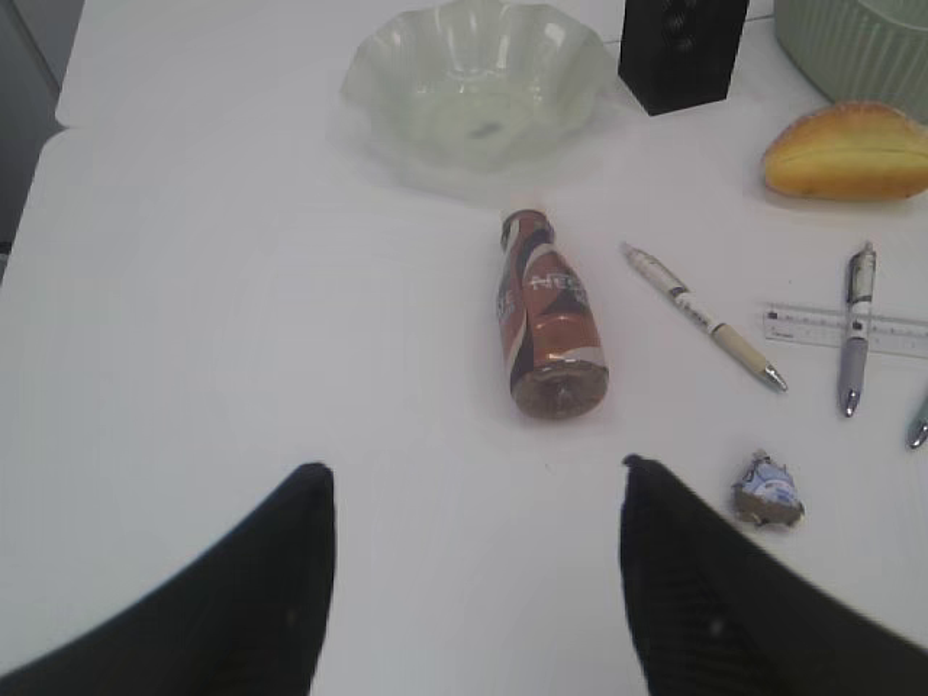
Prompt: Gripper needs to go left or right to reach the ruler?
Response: right

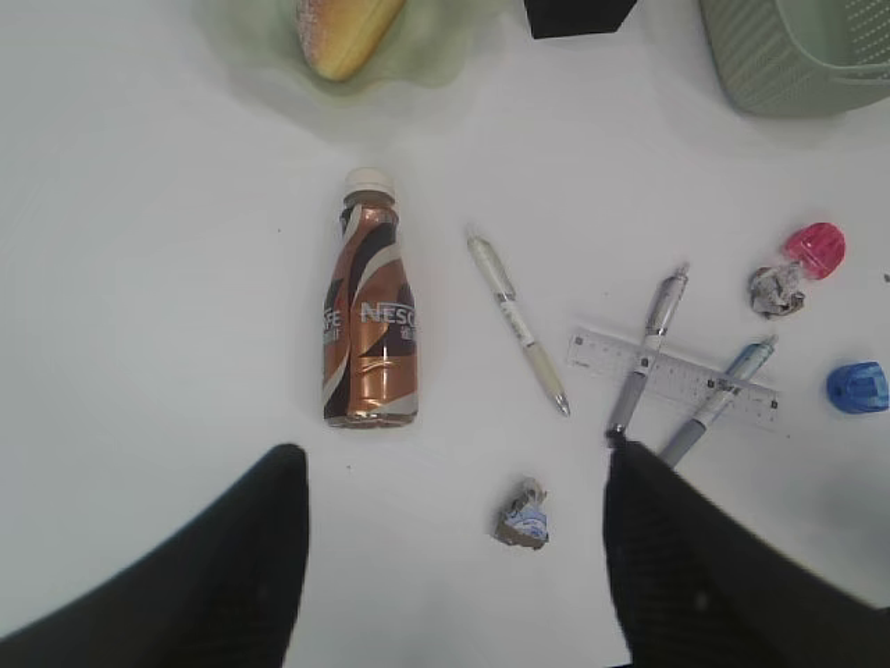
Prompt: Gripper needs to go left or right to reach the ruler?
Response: right

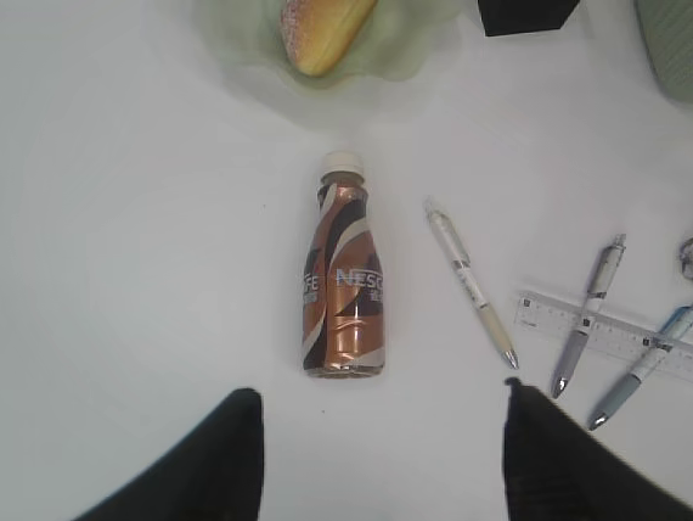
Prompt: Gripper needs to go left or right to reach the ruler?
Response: right

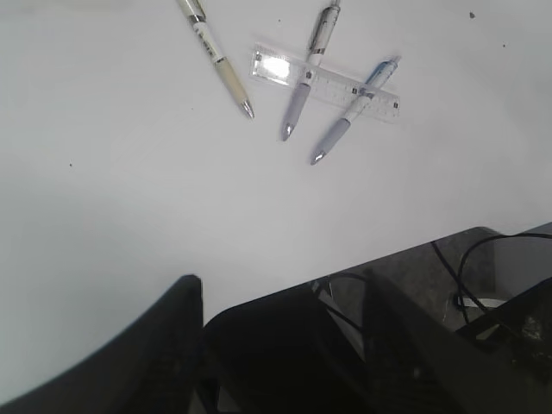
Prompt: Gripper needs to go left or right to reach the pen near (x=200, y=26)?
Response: left

